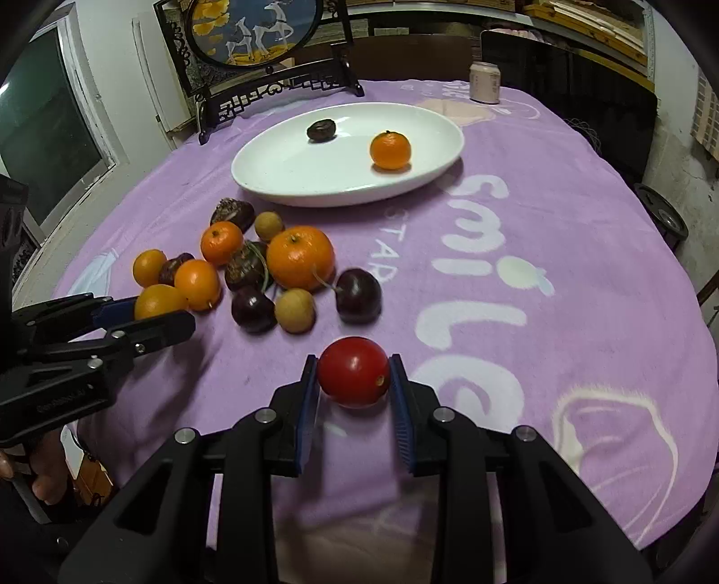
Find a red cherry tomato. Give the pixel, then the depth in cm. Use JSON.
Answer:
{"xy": [354, 378], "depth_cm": 10.6}

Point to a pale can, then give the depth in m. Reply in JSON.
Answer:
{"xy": [484, 82], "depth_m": 0.379}

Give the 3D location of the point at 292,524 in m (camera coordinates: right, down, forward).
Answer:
(-0.030, 0.108, 0.093)

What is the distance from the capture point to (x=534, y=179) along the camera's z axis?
228 mm

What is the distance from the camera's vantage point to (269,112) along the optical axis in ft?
1.75

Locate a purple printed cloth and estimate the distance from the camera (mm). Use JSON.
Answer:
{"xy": [562, 234], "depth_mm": 179}

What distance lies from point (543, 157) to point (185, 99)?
5.761 ft

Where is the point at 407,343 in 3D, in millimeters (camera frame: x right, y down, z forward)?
(29, 28, 151)

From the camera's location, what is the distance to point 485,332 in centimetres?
14.6

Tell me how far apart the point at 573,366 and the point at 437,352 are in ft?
0.28

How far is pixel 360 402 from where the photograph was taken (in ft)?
0.35

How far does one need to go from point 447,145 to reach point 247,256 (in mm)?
225

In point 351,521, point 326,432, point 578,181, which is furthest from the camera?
point 578,181

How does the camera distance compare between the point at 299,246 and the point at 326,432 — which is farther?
the point at 299,246

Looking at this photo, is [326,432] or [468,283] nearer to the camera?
[326,432]

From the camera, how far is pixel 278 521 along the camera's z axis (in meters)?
0.09

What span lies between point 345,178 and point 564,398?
0.26m

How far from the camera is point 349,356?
0.11 metres

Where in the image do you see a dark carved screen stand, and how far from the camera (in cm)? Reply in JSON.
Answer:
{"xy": [270, 90], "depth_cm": 50.3}

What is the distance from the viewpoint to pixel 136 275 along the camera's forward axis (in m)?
0.19

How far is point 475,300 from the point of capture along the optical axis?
16.0cm
